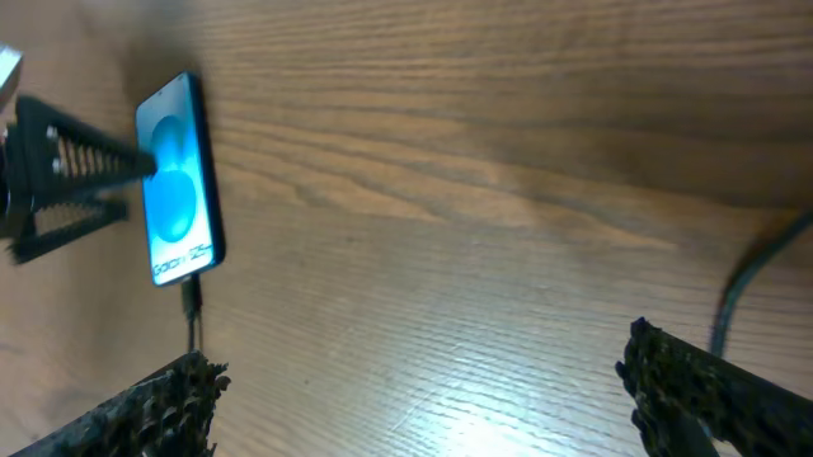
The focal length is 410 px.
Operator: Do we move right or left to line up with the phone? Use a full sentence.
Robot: For alignment with the phone, the direction of travel is left.
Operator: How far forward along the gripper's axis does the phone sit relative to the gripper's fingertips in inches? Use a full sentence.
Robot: In the pointing direction, the distance still to close between the jaws and the phone is 8 inches.
